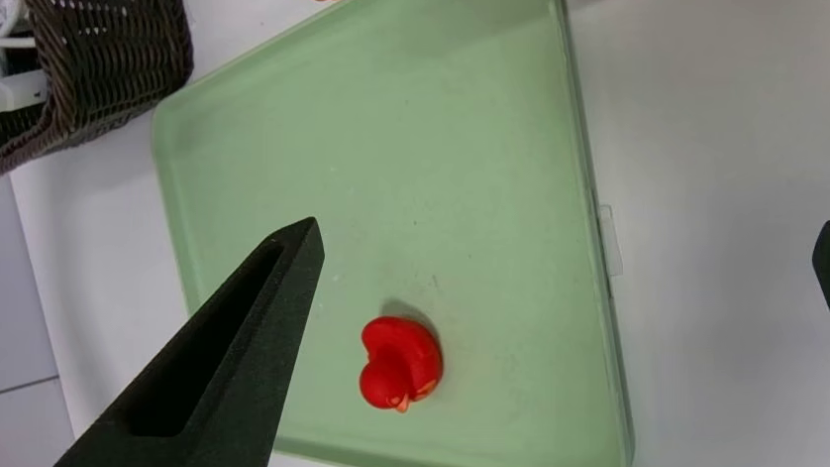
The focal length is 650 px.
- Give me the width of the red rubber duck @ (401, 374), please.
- Around 3.9 centimeters, I'd say.
